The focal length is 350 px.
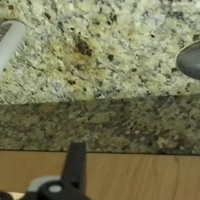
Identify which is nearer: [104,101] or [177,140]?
[177,140]

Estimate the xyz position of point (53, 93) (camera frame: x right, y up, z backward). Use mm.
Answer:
(-59, 8, -441)

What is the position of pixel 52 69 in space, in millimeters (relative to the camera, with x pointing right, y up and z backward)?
(-55, 35, -408)

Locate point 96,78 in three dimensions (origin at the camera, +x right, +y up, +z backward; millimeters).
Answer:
(-3, 24, -393)

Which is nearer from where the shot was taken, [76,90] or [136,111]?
[136,111]

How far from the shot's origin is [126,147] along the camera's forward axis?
348mm

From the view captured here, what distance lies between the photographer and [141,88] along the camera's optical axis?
38.2 centimetres

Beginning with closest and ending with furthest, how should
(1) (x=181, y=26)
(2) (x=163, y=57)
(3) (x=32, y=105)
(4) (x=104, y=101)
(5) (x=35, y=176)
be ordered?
(1) (x=181, y=26), (2) (x=163, y=57), (5) (x=35, y=176), (4) (x=104, y=101), (3) (x=32, y=105)

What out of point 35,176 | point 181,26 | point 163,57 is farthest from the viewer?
point 35,176

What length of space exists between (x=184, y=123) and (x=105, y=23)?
0.407 feet

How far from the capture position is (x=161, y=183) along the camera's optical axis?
0.30 meters

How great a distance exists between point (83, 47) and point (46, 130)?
0.378 ft

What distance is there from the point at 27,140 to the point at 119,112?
0.390 feet

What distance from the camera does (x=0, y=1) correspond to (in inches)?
14.13

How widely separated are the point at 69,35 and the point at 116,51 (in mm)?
52

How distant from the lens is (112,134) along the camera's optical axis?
0.37m

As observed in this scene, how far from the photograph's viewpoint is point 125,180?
1.044 feet

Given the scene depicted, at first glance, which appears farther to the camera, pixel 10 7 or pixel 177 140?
pixel 10 7

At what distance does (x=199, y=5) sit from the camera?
0.28m

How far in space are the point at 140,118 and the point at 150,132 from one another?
26mm

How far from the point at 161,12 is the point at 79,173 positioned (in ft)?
0.70

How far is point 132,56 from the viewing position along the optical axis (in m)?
0.35

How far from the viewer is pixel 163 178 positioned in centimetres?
30.3
